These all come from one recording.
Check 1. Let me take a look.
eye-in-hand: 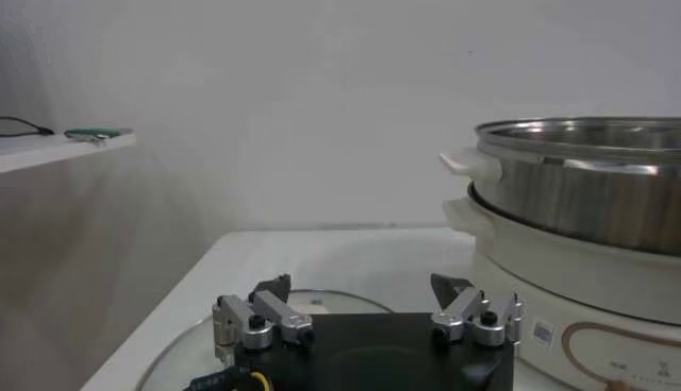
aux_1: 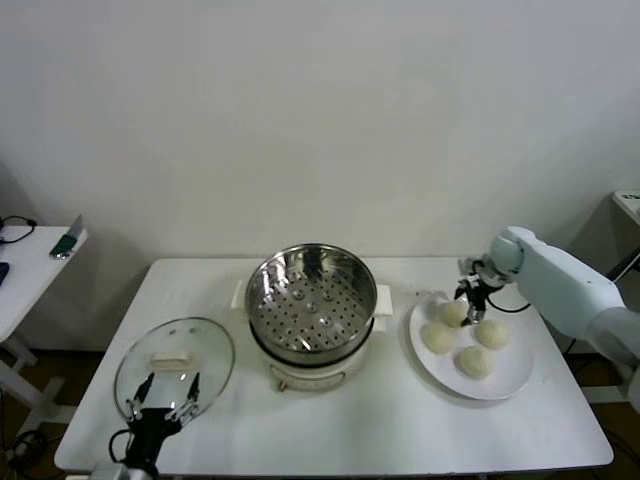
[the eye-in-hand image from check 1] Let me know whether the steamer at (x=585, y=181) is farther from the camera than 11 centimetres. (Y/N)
Y
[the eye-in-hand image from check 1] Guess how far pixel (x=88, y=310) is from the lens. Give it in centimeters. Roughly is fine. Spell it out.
Eighty centimetres
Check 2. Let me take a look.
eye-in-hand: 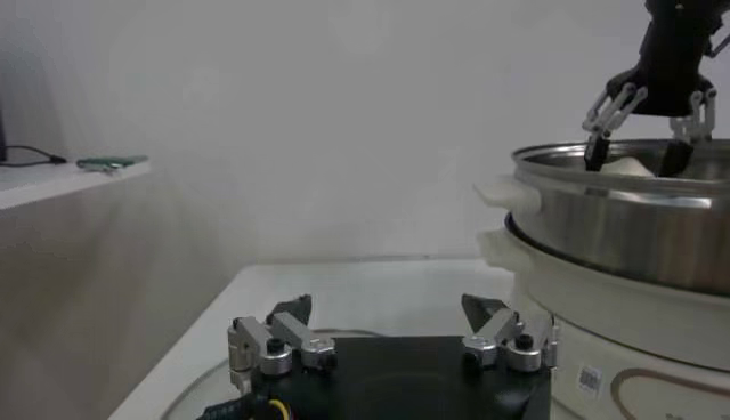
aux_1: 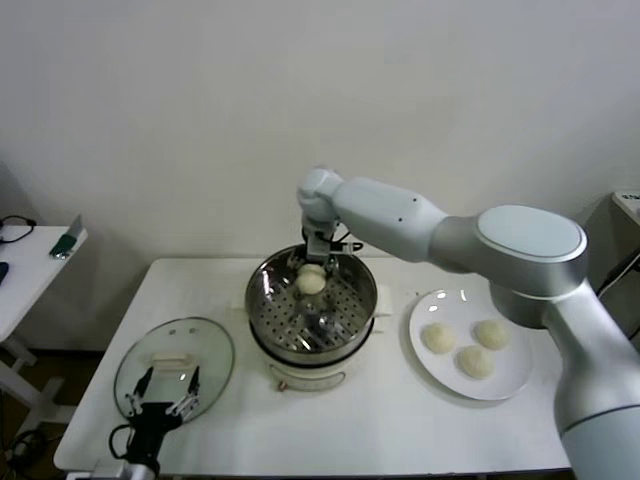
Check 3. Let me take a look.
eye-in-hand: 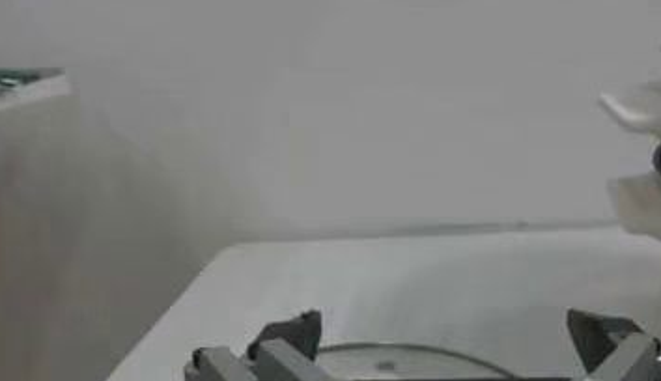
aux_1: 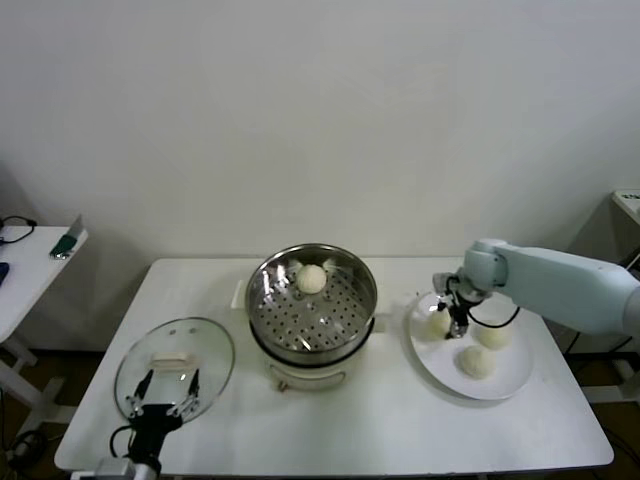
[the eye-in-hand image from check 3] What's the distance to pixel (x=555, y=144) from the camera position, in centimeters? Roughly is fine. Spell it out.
Sixty-three centimetres
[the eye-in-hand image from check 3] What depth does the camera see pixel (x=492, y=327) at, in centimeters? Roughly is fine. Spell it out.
Forty-nine centimetres
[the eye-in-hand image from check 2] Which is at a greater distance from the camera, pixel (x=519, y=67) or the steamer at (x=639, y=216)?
Pixel (x=519, y=67)
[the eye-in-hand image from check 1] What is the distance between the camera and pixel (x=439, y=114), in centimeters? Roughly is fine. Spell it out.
Sixty-four centimetres
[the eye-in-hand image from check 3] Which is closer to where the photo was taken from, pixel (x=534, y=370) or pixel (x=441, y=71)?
Pixel (x=534, y=370)
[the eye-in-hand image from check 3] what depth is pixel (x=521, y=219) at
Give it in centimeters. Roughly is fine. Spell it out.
Sixty-seven centimetres
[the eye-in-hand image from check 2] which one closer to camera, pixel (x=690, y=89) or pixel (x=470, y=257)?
Pixel (x=690, y=89)
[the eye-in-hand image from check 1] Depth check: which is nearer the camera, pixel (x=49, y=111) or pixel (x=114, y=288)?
Pixel (x=49, y=111)
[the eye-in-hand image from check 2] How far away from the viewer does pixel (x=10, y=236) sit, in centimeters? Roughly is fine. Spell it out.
Seventy-five centimetres
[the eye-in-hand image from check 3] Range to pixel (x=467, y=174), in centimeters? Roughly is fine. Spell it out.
Sixty-seven centimetres
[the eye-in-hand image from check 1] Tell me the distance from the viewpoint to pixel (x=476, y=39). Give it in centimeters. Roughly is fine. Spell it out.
Sixty centimetres
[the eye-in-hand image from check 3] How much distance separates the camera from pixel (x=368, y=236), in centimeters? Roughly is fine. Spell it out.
Seventy-one centimetres
